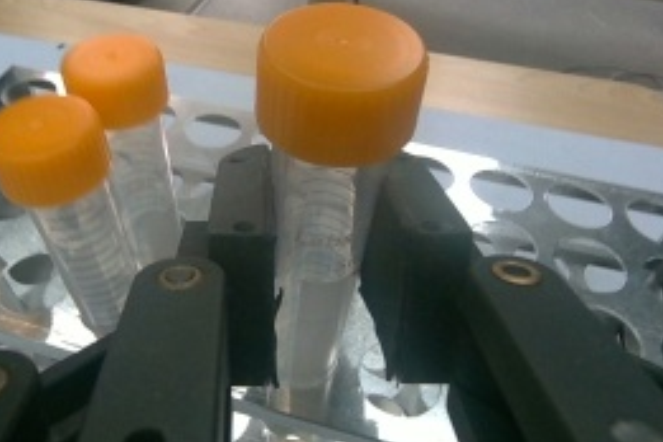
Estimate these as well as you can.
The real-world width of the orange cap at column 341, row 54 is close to 0.7 inches.
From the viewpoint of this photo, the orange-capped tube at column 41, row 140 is 3.8 inches away.
